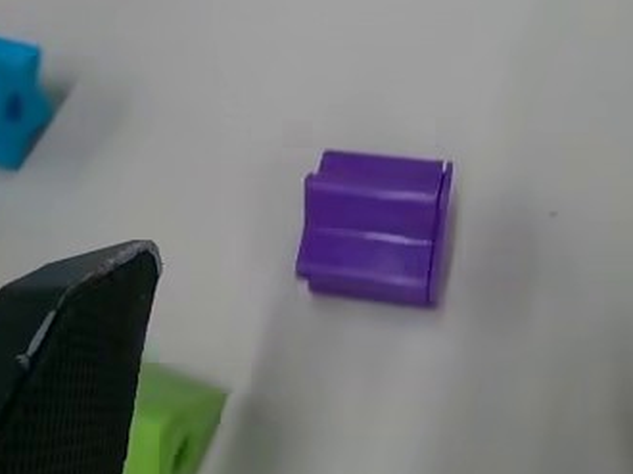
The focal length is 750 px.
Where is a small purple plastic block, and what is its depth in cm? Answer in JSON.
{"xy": [375, 229], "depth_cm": 16.2}
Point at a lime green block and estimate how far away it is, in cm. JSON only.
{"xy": [162, 450], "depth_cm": 13.6}
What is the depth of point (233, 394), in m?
0.160
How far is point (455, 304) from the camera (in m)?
0.169
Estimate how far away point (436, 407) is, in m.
0.156
